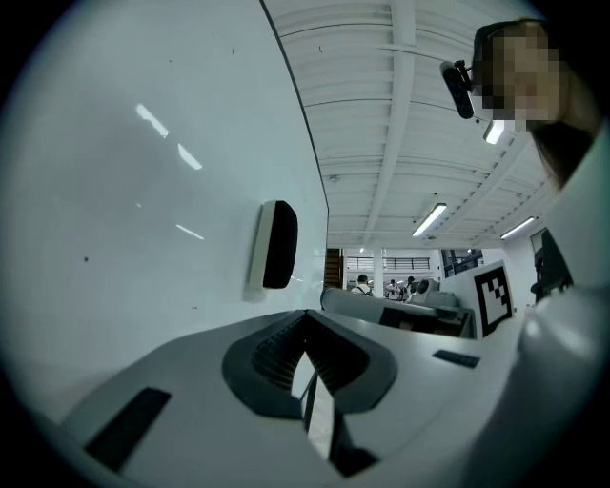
the surface at (250, 309) z-depth:
17 cm
closer to camera (the eraser at (274, 243) vs the surface at (180, 292)):
the surface at (180, 292)
straight-line distance the surface at (337, 235) to the eraser at (274, 243):
328 cm
the surface at (265, 233) depth estimate:
18 cm
the surface at (292, 305) vs the surface at (337, 235) nearer camera:
the surface at (292, 305)
closest between the surface at (371, 225) and the surface at (301, 148):
the surface at (301, 148)
direct distance the surface at (265, 233)–the surface at (371, 225):
308 cm
true distance the surface at (180, 292) to the surface at (250, 309):
10 cm
